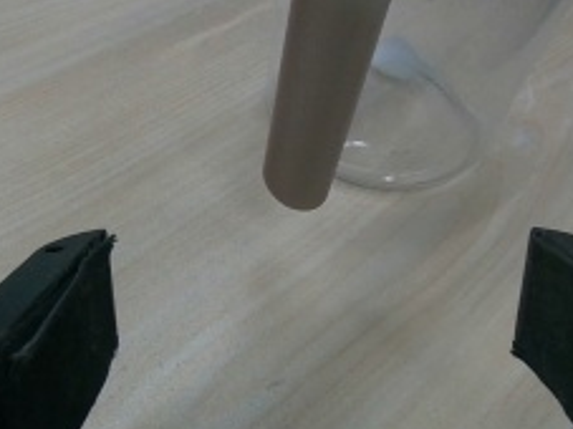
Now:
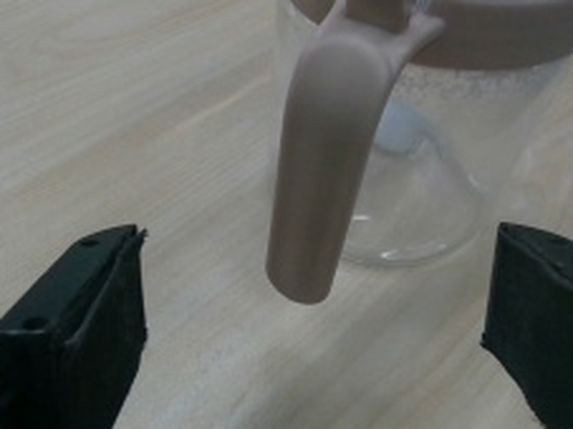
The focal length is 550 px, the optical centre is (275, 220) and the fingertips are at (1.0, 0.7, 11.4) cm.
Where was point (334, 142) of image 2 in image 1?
[344, 21]
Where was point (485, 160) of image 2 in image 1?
[488, 85]
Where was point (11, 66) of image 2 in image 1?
out of view
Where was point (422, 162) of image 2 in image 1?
[422, 90]
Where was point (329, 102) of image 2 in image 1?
out of view
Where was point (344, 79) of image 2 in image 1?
out of view
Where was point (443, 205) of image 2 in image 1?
[441, 133]
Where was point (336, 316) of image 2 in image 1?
[331, 234]
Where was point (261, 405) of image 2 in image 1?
[251, 313]
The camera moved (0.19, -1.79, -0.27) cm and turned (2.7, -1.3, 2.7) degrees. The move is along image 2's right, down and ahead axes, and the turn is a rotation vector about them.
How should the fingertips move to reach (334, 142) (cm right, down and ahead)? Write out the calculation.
Match in image 1: (344, 21)
Lens distortion: small
With the camera's turn undone = (344, 21) rotated by (-2.7, 1.3, -2.7) degrees = (347, 46)
Disparity in y = 46 - 142 = -96 px
Pixels from centre = 46 - 220 = -174 px
Depth = (focal length × move down - pixels from centre × move ahead) / disparity = (550 × (-1.79) - (-174) × (-0.27)) / (-96) = (-984.5 - 46.98) / (-96) = -1031.48 / (-96) = 10.7 cm
Right of the camera = (x - centre x) × depth / focal length = (334 - 275) × 10.7 / 550 = 1.1 cm
Down from the camera = (y - centre y) × depth / focal length = (142 - 220) × 10.7 / 550 = -1.5 cm
Offset = (right, down, depth) - fingertips = (1.1, -1.5, 10.7) - (1.0, 0.7, 11.4) = (0.1, -2.2, -0.7) cm
Between the fingers? no
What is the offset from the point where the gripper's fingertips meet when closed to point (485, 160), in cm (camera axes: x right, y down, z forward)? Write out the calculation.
Match in image 1: (488, 85)
Lens distortion: small
With the camera's turn undone = (488, 85) rotated by (-2.7, 1.3, -2.7) degrees = (494, 101)
Disparity in y = 101 - 160 = -59 px
Pixels from centre = 101 - 220 = -119 px
Depth = (focal length × move down - pixels from centre × move ahead) / disparity = (550 × (-1.79) - (-119) × (-0.27)) / (-59) = (-984.5 - 32.13) / (-59) = -1016.63 / (-59) = 17.2 cm
Right of the camera = (x - centre x) × depth / focal length = (485 - 275) × 17.2 / 550 = 6.6 cm
Down from the camera = (y - centre y) × depth / focal length = (160 - 220) × 17.2 / 550 = -1.9 cm
Offset = (right, down, depth) - fingertips = (6.6, -1.9, 17.2) - (1.0, 0.7, 11.4) = (5.6, -2.6, 5.8) cm
Between the fingers? no
